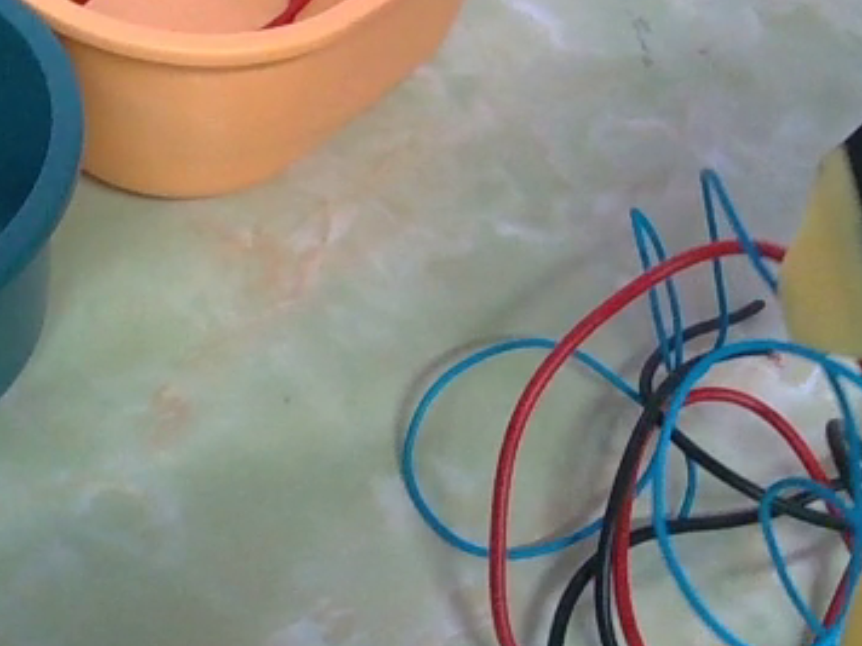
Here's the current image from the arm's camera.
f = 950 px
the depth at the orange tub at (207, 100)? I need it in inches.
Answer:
8.0 in
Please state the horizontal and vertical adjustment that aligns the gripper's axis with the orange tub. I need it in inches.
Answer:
1.4 in to the left, 0.1 in up
